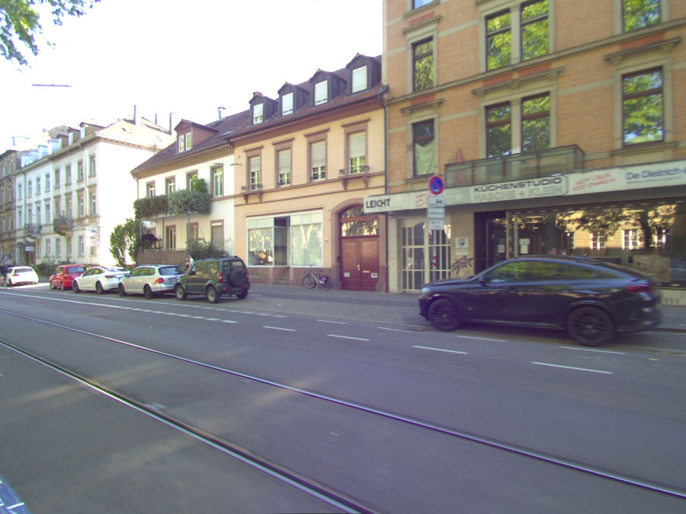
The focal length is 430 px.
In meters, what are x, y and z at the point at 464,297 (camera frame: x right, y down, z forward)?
(2.71, 0.87, 9.77)

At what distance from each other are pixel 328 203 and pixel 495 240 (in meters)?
7.82

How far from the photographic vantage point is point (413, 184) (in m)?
17.8

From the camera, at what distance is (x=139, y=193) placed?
31.7 meters

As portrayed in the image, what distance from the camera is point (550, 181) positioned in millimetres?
13041

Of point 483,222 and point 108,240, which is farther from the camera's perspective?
point 108,240

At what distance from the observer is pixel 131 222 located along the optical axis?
31507 millimetres

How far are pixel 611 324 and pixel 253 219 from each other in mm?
18899

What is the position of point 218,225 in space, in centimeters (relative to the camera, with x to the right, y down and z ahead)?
(-762, -189, 2568)

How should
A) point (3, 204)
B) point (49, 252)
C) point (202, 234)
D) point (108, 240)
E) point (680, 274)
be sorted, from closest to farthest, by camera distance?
1. point (680, 274)
2. point (202, 234)
3. point (108, 240)
4. point (49, 252)
5. point (3, 204)

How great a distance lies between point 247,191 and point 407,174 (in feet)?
33.1

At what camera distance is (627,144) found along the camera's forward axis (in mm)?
13695

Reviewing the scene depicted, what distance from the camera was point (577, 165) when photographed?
14.3 m

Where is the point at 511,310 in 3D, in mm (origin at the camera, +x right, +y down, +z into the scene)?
(3529, 1089, 9213)

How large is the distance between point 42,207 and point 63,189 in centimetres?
607

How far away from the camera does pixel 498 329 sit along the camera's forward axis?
10.1 m

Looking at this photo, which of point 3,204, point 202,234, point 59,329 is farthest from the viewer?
point 3,204

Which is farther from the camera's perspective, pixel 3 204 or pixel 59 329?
pixel 3 204

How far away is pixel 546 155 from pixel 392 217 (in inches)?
253

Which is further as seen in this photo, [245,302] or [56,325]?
[245,302]

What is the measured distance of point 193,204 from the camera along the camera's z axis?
25.2 m

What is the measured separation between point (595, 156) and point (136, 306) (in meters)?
16.8

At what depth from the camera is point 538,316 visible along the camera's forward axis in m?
8.81
